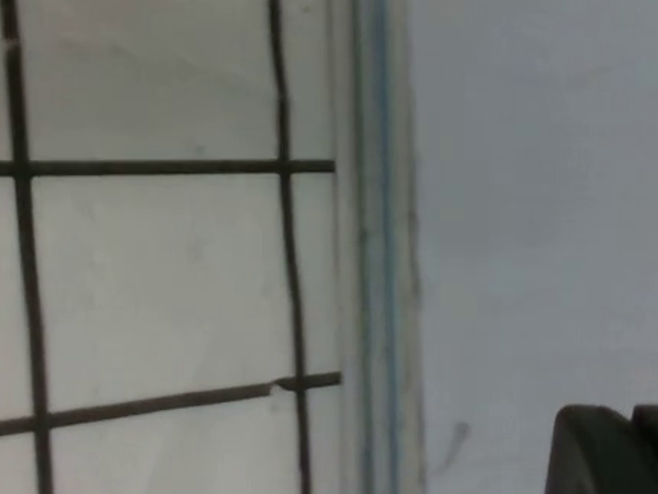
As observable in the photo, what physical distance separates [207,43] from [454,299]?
0.092 meters

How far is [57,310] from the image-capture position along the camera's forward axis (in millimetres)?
209

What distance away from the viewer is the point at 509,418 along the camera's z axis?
250 millimetres

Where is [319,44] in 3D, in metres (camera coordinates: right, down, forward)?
(-0.003, -0.055, 0.246)

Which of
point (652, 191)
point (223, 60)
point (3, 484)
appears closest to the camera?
point (3, 484)

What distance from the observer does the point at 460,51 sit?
9.52 inches

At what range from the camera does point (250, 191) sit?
236 millimetres

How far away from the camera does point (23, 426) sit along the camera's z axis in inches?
8.07

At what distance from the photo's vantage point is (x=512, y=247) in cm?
25.0

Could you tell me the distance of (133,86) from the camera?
0.720ft

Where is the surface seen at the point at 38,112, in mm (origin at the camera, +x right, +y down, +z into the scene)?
(-67, -31, 208)

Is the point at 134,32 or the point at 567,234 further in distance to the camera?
the point at 567,234

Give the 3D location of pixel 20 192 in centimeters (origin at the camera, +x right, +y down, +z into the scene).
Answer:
(-7.0, -1.2, 20.5)

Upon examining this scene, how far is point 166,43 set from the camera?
0.224 m

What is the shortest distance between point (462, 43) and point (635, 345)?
0.102m

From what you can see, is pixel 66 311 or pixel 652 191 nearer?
pixel 66 311

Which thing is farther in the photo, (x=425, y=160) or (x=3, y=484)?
(x=425, y=160)

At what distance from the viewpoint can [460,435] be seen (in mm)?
243

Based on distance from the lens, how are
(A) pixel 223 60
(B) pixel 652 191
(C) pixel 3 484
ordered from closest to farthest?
1. (C) pixel 3 484
2. (A) pixel 223 60
3. (B) pixel 652 191

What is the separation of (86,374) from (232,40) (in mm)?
92

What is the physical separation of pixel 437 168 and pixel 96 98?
8.8 centimetres

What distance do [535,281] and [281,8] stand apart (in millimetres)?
101

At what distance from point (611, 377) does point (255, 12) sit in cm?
14.2
